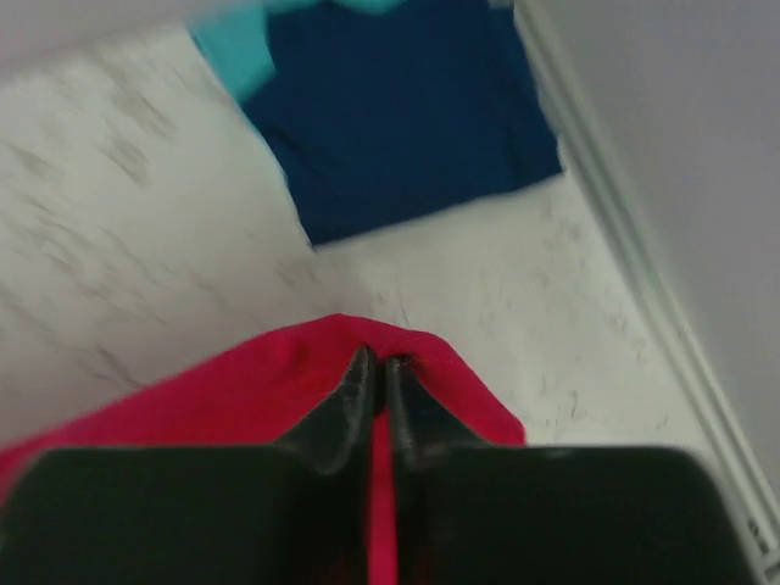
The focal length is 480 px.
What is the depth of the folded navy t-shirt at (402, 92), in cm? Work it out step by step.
True span ≈ 23.4 cm
Opposite edges: (260, 132), (525, 59)
Span in pixels = √((525 - 260)² + (132 - 59)²) = 275 px
Distance from the camera = focal length · true span / span in pixels = 480 · 23.4 / 275 = 40.8 cm
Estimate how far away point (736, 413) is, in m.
0.422
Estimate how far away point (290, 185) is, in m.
0.379
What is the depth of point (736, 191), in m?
0.364
